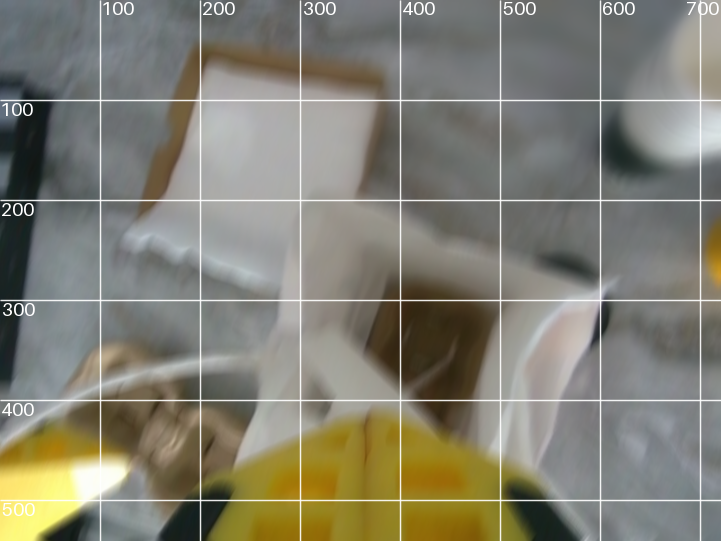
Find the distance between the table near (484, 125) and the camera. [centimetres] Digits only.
46.9

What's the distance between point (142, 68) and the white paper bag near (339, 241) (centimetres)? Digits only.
46.1

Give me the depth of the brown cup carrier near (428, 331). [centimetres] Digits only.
43.6

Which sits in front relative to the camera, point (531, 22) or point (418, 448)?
point (418, 448)

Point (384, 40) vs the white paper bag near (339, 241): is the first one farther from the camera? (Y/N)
Y.

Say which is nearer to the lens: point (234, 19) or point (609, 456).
point (609, 456)

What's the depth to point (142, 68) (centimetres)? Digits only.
53.4

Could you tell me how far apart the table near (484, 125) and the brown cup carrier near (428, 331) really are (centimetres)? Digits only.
22.8

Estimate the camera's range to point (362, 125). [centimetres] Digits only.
45.5

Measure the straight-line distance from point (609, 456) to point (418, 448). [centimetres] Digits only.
43.0

